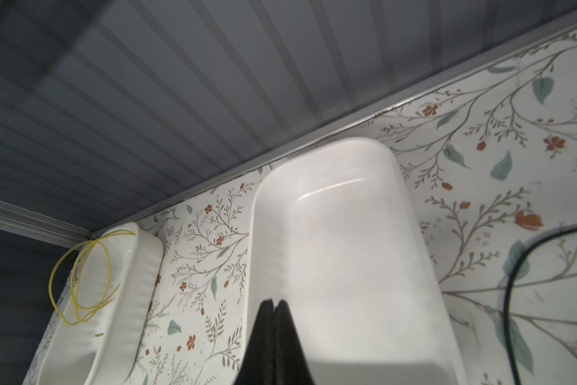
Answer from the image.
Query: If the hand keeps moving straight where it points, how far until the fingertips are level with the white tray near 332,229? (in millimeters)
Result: 163 mm
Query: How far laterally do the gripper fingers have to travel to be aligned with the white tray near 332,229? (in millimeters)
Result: right 71 mm
